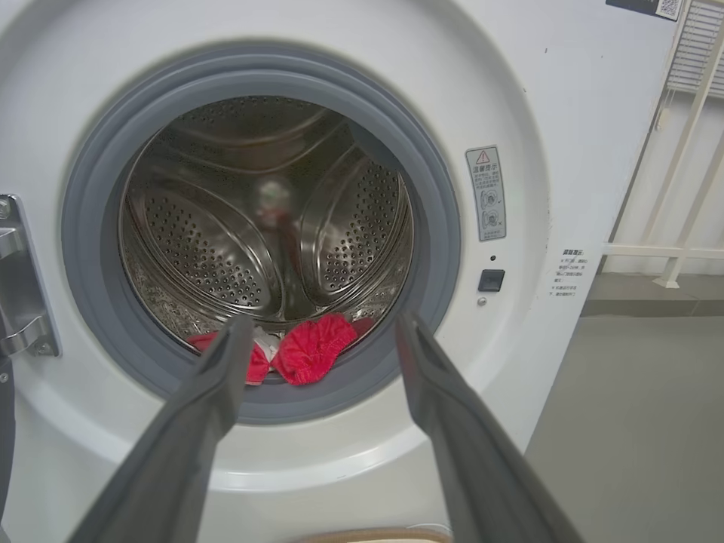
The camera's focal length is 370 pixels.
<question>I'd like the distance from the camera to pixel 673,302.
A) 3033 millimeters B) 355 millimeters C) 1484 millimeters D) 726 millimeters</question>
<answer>C) 1484 millimeters</answer>
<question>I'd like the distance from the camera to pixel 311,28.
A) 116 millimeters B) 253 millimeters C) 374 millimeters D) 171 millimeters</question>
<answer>B) 253 millimeters</answer>
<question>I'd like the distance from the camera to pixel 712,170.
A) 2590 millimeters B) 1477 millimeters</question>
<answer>B) 1477 millimeters</answer>
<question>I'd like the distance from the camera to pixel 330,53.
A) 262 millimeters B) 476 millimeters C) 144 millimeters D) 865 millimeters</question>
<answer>A) 262 millimeters</answer>
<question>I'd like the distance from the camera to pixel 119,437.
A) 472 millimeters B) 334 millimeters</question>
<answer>B) 334 millimeters</answer>
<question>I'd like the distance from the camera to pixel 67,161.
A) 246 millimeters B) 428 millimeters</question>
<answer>A) 246 millimeters</answer>
